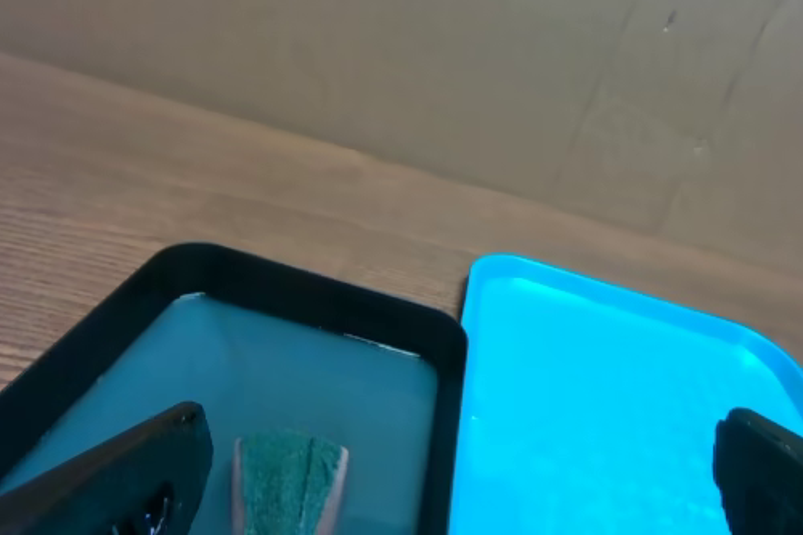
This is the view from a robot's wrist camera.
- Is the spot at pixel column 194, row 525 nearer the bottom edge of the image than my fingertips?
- Yes.
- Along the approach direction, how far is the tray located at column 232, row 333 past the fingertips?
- 0.183 metres.
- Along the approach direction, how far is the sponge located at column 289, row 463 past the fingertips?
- 0.093 metres.
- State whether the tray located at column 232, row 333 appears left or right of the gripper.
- Left.
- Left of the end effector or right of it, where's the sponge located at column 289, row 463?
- Left.
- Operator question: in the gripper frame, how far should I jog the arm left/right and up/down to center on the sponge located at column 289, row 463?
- Left: 0.077 metres, down: 0.114 metres.
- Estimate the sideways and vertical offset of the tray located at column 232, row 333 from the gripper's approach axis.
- Left: 0.138 metres, down: 0.109 metres.
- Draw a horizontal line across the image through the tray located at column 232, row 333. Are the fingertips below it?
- Yes.
